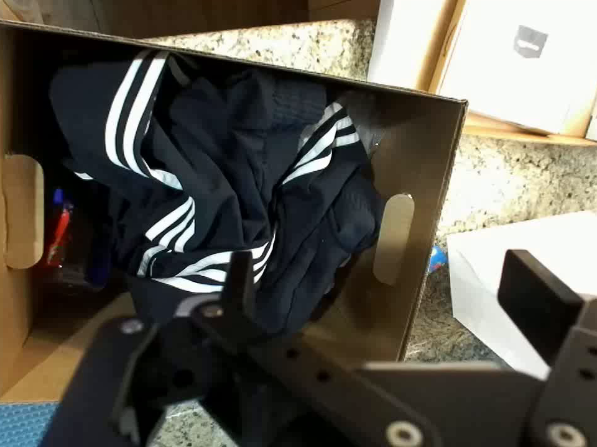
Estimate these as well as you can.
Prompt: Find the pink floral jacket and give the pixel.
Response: I can't tell, because I don't see any pink floral jacket.

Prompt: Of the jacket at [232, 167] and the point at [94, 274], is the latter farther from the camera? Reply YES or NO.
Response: YES

